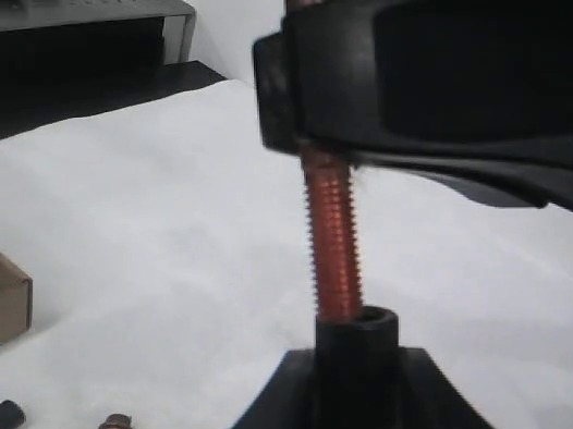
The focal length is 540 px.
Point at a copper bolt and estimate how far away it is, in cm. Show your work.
Position in the image: (331, 235)
Opposite edges: (323, 150), (341, 321)
Apparent size = √((341 − 323)² + (321 − 150)²) = 172 px
True size ≈ 3.4 cm
Depth = focal length × true size / apparent size = 540 × 3.4 / 172 = 10.7 cm
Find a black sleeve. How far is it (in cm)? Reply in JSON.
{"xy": [354, 364], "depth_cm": 10.3}
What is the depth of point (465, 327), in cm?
52.4
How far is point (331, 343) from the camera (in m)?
0.104
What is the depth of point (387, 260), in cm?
56.3
